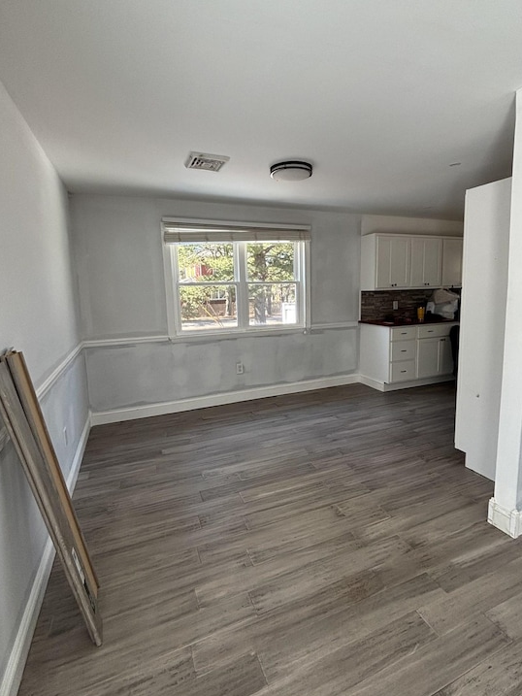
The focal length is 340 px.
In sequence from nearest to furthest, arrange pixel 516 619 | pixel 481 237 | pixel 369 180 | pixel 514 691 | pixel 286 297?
pixel 514 691, pixel 516 619, pixel 481 237, pixel 369 180, pixel 286 297

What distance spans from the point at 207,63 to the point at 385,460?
2883 millimetres

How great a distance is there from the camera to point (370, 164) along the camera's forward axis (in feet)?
8.49

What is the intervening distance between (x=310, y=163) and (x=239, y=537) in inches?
105

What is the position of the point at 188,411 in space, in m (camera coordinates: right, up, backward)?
(-0.84, -0.73, -4.09)

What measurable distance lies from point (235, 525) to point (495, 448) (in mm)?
1912

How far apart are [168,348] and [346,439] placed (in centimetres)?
219

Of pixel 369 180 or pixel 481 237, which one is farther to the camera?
pixel 369 180

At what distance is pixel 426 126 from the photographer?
1.95 m

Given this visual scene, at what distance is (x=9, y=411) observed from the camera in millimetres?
1335

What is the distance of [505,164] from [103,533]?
156 inches

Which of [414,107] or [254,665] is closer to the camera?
[254,665]

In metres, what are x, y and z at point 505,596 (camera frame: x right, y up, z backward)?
(1.15, -1.16, -1.61)

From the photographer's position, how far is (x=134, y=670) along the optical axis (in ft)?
4.64

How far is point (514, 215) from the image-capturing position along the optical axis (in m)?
1.74

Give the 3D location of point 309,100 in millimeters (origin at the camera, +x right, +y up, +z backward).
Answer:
(254, 1277, -1662)

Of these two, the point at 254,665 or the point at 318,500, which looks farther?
the point at 318,500

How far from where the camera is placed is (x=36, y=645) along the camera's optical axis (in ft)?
5.04

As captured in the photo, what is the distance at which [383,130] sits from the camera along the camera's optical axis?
78.9 inches

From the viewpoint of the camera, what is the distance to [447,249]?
15.7 feet

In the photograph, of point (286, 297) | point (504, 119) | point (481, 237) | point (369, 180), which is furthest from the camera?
point (286, 297)

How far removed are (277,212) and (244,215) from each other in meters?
0.43

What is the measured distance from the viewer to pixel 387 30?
3.86 ft
